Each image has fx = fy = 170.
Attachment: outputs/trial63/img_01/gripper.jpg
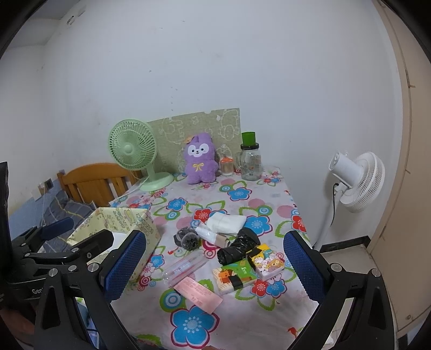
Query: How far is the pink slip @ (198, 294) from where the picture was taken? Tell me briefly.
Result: 254 millimetres from the camera.
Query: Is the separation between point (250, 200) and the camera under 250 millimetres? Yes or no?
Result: no
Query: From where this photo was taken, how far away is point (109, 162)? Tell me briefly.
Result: The camera is 875 millimetres from point (109, 162).
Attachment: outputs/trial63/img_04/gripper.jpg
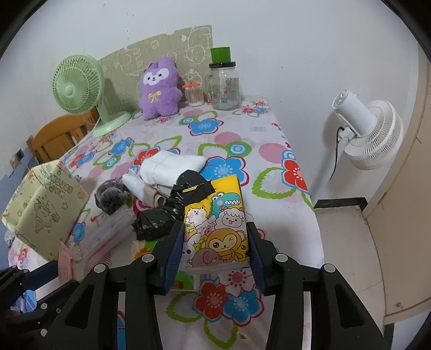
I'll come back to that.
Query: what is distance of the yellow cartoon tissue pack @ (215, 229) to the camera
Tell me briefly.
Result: It's about 106 millimetres away.
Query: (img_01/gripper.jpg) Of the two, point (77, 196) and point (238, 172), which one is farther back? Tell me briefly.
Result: Probably point (77, 196).
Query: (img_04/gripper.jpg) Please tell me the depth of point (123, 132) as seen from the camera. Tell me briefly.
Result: 441 millimetres or so.
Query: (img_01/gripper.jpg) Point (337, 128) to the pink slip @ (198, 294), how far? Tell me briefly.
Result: It comes to 865 millimetres.
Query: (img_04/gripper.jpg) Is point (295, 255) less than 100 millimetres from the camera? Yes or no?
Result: no
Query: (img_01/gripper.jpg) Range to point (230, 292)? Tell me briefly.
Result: 259 millimetres from the camera.
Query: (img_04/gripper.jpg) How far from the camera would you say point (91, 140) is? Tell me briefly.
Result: Close to 460 millimetres.
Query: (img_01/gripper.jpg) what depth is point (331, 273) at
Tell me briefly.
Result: I'd estimate 58 millimetres.
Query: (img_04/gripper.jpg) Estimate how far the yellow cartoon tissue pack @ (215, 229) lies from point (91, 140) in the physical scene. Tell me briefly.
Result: Close to 594 millimetres.
